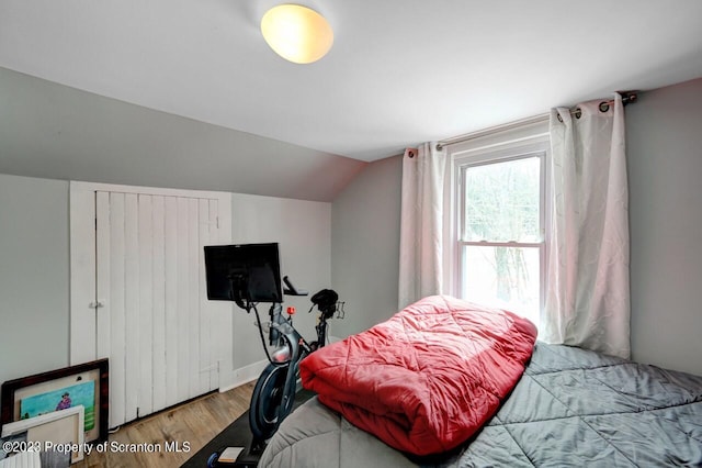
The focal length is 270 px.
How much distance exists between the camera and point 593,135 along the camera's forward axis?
5.55 feet

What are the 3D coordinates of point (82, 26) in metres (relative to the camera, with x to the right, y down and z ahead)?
(-1.01, -0.78, 1.02)

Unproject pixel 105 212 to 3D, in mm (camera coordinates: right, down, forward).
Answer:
(-1822, -159, 2004)

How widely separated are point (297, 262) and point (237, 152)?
4.66ft

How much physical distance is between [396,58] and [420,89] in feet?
1.12

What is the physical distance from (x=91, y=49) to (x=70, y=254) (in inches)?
57.2

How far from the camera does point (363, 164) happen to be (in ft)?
10.2

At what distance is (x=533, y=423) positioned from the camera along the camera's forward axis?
1.06m

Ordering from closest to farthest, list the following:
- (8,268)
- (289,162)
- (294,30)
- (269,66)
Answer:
(294,30), (269,66), (8,268), (289,162)

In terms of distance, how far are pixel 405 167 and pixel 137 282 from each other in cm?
249

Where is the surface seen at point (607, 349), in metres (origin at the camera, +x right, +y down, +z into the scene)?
(1.57, 0.71, 1.66)

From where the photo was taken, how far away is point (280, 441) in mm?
1042

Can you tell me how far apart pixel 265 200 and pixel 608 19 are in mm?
2738

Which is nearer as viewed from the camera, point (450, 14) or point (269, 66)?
point (450, 14)

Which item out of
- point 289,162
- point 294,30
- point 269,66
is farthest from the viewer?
point 289,162

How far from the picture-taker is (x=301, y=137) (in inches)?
89.5

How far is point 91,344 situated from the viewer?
196 cm

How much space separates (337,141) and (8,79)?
186cm

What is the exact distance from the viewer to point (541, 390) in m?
1.27

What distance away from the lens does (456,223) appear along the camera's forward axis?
246 cm

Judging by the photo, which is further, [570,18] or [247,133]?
[247,133]

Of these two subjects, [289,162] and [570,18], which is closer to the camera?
[570,18]

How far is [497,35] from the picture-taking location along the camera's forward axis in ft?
3.60
